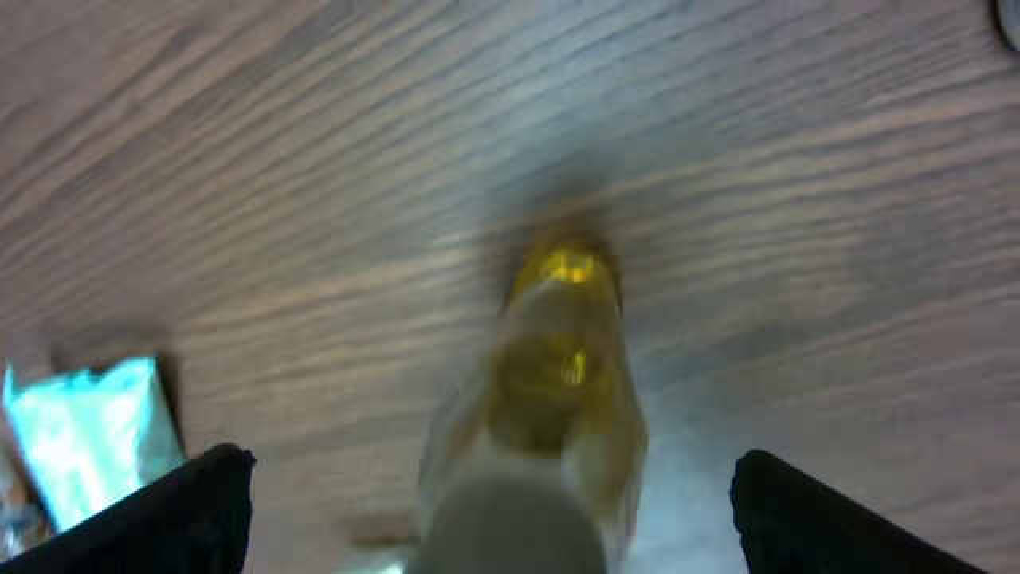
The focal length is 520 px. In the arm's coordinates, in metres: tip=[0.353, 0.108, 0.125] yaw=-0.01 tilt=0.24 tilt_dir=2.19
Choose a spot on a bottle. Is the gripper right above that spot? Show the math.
Bottle: at (529, 475)
Spot straight below the gripper: (550, 294)
Gap right in the picture ≈ 0.005 m (as if seen from straight overhead; perspective puts the point's pixel left of the landing spot)
Gap up in the picture ≈ 0.007 m (as if seen from straight overhead; perspective puts the point's pixel below the landing spot)
Picture right, in the arm's axes = (cos(yaw), sin(yaw)) = (cos(-0.01), sin(-0.01)) = (1.000, -0.010)
Picture up, in the arm's axes = (-sin(yaw), cos(yaw)) = (0.010, 1.000)
Move = gap right × picture right + gap up × picture up = 0.005 × (1.000, -0.010) + 0.007 × (0.010, 1.000) = (0.005, 0.007) m
Target = tip + move = (0.353, 0.108) + (0.005, 0.007) = (0.358, 0.115) m
Length of the move = √(0.005² + 0.007²) = 0.009 m
Lined up (within 0.02 m)? 0.009 < 0.02, so yes
